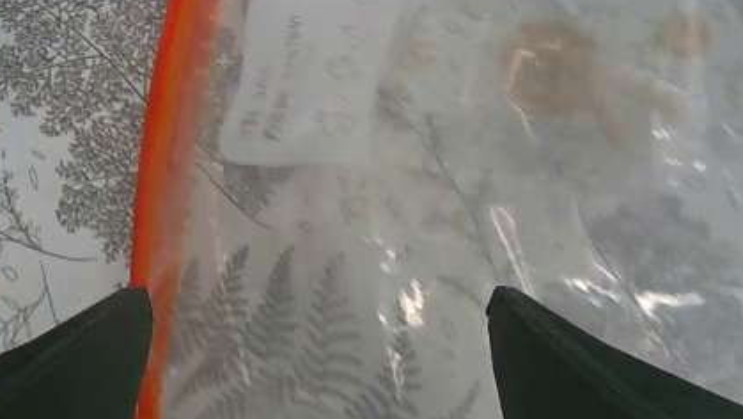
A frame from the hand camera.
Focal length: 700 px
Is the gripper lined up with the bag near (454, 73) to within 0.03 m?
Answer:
no
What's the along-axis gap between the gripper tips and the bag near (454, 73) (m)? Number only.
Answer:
0.140
